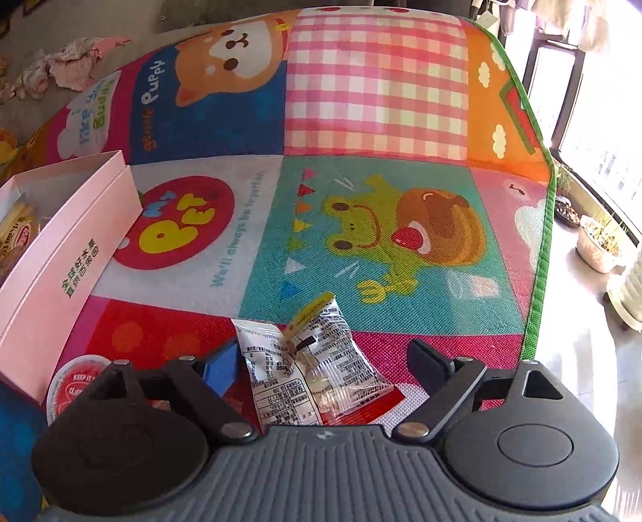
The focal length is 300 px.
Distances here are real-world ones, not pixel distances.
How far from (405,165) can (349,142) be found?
0.06 meters

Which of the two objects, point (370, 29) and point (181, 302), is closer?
point (181, 302)

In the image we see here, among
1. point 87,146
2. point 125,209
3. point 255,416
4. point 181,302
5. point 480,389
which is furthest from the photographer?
point 87,146

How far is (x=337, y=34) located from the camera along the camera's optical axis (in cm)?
25.1

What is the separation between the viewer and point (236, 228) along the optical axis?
0.758 ft

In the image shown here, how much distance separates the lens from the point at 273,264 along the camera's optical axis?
0.21m

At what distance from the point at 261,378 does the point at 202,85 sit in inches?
12.12

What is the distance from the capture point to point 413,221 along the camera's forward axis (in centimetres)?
24.4

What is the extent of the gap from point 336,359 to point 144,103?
35.5 centimetres

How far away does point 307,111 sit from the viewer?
278 millimetres

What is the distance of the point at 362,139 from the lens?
11.42 inches

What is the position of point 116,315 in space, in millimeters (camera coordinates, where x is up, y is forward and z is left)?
(-31, 165, 142)

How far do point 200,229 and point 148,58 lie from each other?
28.1 centimetres

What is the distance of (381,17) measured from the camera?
9.80 inches

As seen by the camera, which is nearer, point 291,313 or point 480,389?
point 480,389

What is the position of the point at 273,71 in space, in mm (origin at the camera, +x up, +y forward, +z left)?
(207, 261, 56)

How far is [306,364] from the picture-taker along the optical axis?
5.12 inches

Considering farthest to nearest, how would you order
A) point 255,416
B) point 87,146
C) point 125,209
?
point 87,146 → point 125,209 → point 255,416

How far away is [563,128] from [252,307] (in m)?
2.57

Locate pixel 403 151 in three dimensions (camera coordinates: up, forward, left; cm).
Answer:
(12.4, 29.4, -8.1)

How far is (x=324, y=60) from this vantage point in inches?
10.14

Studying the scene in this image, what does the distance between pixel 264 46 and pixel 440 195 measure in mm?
245

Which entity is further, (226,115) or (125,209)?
(226,115)
